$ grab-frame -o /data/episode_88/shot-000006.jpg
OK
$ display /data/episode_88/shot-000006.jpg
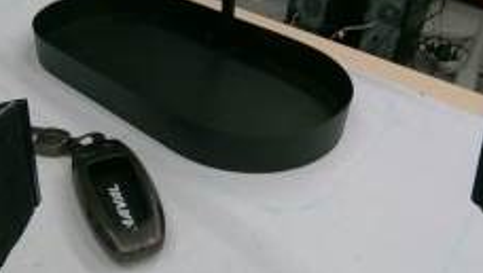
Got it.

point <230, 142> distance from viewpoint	28.3 centimetres
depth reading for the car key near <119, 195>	24.9 centimetres
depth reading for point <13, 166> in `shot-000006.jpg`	7.7 centimetres
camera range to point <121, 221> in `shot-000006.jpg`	23.4 centimetres
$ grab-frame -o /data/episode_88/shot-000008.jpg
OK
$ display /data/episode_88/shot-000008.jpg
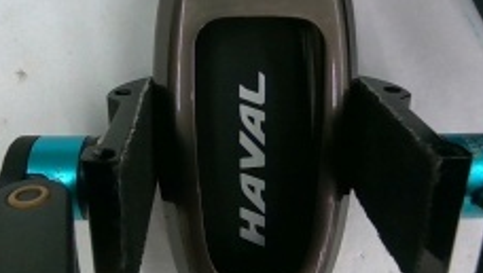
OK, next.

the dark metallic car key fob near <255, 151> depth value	9.7 centimetres
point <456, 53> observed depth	11.3 centimetres
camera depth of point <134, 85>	8.3 centimetres
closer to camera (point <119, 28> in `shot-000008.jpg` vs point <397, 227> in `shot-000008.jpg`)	point <397, 227> in `shot-000008.jpg`
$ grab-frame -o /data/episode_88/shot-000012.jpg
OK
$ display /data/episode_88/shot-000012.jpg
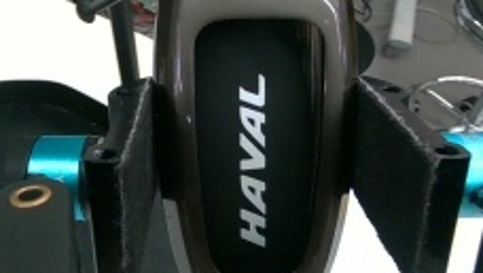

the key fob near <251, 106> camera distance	9.3 centimetres
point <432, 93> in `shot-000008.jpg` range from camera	11.4 centimetres
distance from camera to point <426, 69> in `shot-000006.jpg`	204.3 centimetres
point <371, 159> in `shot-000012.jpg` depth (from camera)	9.3 centimetres
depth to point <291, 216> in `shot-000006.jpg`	27.1 centimetres
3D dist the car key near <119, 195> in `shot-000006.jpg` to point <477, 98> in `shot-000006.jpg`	35.4 centimetres
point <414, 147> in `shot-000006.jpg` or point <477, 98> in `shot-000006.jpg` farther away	point <477, 98> in `shot-000006.jpg`
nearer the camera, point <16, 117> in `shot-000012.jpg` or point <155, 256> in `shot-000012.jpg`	point <155, 256> in `shot-000012.jpg`
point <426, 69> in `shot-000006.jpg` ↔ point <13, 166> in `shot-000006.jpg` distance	215.9 centimetres
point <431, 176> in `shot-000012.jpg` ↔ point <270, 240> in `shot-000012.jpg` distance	4.2 centimetres
